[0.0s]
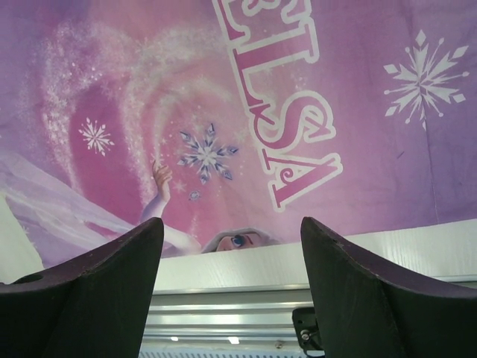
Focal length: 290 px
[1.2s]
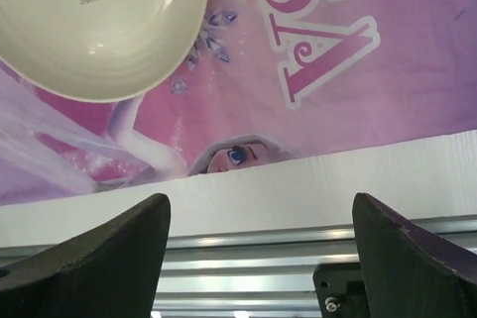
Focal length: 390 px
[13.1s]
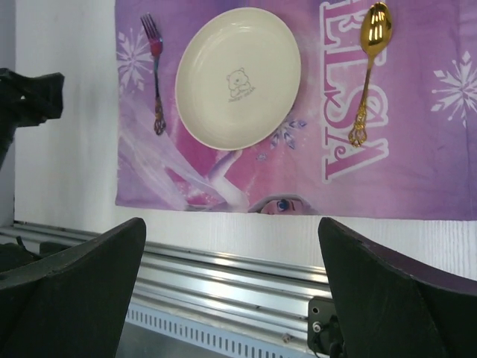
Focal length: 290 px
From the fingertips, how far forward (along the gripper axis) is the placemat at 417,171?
14 cm in the pointing direction.
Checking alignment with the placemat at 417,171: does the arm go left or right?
Looks like right.
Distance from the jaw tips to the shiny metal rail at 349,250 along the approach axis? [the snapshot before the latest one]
About 7 cm along the axis.
